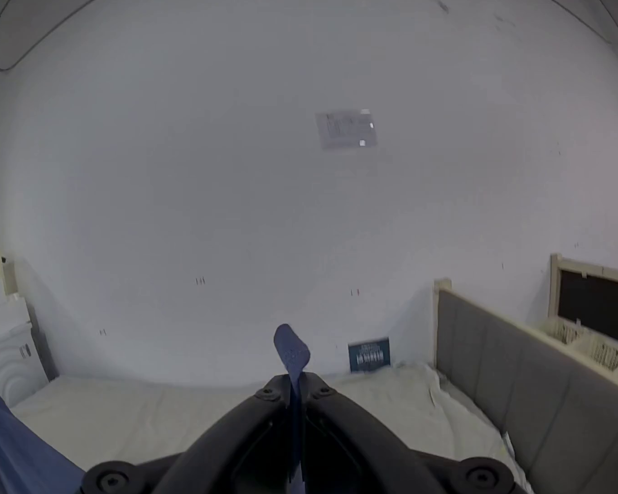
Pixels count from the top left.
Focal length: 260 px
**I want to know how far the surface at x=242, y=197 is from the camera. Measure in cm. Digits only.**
96.9

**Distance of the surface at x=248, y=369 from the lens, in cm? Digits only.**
100.4

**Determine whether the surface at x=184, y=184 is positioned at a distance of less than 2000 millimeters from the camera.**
yes

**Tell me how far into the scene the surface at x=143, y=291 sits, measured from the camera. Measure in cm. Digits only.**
97.9

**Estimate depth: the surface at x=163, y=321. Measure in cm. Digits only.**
98.8

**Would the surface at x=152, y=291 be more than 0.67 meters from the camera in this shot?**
yes

